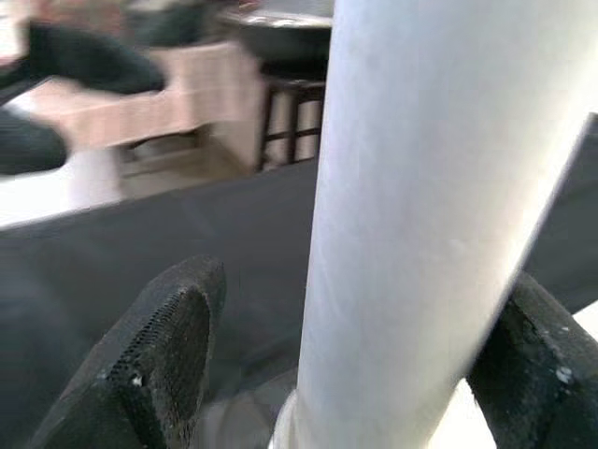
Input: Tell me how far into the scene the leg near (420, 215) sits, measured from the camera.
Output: about 5 cm
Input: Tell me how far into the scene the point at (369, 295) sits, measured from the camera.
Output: about 6 cm
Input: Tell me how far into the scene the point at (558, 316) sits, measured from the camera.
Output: about 7 cm
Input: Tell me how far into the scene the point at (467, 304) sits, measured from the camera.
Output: about 6 cm
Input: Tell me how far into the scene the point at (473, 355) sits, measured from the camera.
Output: about 7 cm
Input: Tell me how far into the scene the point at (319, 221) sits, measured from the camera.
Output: about 7 cm
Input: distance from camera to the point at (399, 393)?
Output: about 7 cm
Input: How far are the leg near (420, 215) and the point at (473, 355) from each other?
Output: about 4 cm
